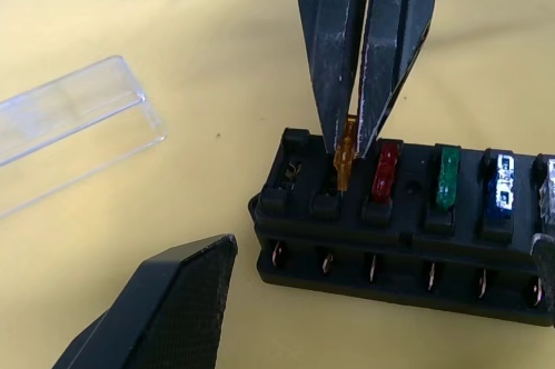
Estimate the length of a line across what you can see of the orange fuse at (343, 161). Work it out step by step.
True size ≈ 2.2 cm
Opposite edges: (342, 191), (347, 115)
Size in the image = √((347 - 342)² + (191 - 115)²) = 76 px
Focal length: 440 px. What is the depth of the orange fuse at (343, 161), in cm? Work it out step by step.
Depth = focal length · true size / size in the image = 440 · 2.2 / 76 = 12.7 cm
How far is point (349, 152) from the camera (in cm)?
12.8
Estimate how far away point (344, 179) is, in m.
0.13
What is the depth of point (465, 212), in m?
0.12
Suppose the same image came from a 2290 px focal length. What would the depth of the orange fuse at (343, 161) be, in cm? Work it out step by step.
Depth = focal length · true size / size in the image = 2290 · 2.2 / 76 = 66.3 cm
